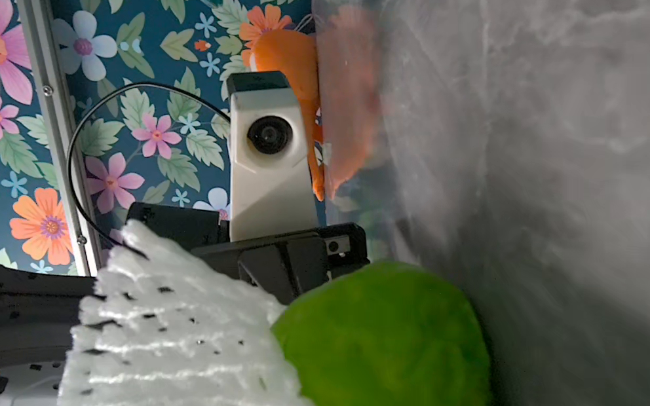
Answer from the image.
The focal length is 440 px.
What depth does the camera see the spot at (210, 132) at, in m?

0.753 m

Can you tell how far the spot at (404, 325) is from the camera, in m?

0.117 m

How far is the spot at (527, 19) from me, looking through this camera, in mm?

97 mm

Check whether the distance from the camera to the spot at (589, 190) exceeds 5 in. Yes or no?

No

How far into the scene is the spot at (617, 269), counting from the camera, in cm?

7.2 cm

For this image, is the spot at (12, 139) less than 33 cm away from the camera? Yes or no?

No

